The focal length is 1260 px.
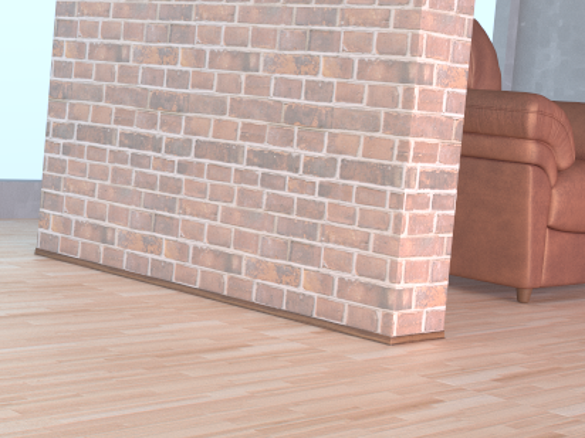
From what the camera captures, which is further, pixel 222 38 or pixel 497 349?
pixel 222 38

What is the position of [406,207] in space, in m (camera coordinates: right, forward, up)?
(0.26, 2.89, 0.03)

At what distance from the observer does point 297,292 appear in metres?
3.12

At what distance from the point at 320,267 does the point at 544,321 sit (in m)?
0.75

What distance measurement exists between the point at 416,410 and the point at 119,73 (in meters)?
1.66

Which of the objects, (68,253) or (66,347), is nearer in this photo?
(66,347)

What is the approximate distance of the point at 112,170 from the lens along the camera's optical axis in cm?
362

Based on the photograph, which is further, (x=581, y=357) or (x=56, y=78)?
(x=56, y=78)

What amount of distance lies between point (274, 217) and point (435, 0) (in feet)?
2.27

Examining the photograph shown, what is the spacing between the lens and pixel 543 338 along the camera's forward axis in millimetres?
3184

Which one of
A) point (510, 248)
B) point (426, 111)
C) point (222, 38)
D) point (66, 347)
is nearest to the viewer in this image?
point (66, 347)

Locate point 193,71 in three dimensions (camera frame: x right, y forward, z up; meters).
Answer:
(-0.26, 3.38, 0.40)

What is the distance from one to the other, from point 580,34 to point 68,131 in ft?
12.3

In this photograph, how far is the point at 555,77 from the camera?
6.81m

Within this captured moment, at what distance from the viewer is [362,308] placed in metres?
2.97

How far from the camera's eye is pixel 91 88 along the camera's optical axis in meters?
3.69

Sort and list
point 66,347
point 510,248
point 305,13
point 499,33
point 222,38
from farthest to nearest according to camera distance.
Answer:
point 499,33 → point 510,248 → point 222,38 → point 305,13 → point 66,347

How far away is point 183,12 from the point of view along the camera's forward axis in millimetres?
3404

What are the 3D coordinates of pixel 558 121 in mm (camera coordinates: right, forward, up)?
(785, 3683, 289)

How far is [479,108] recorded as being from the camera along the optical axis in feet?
12.1

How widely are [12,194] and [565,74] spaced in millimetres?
3305

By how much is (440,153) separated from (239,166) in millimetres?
573

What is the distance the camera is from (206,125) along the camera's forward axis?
334cm
